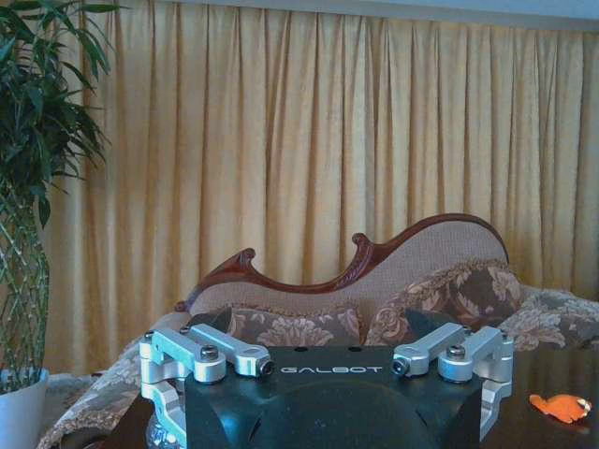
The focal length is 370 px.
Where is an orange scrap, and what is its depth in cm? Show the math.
Location: (560, 406)
Edge pixels: (556, 420), (562, 393)
Apparent size = √((562 − 556)² + (420 − 393)²) = 28 px
Physical size ≈ 3.6 cm
Depth = focal length × physical size / apparent size = 370 × 3.6 / 28 = 47.6 cm
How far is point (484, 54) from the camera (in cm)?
246.9
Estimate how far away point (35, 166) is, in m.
1.542
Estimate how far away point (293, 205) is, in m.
2.342
